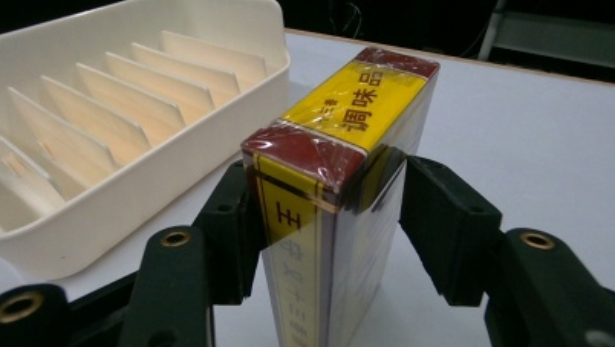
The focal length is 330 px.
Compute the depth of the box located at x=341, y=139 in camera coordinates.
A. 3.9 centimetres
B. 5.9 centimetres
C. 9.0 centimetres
B
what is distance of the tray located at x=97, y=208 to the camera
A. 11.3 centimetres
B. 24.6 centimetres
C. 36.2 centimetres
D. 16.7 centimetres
D
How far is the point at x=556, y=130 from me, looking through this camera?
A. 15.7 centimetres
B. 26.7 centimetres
B
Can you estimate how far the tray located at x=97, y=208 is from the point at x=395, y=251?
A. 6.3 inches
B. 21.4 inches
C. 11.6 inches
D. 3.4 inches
A
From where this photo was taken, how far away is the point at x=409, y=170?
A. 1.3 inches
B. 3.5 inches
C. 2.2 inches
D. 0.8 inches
B
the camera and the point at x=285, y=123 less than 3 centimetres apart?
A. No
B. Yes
A
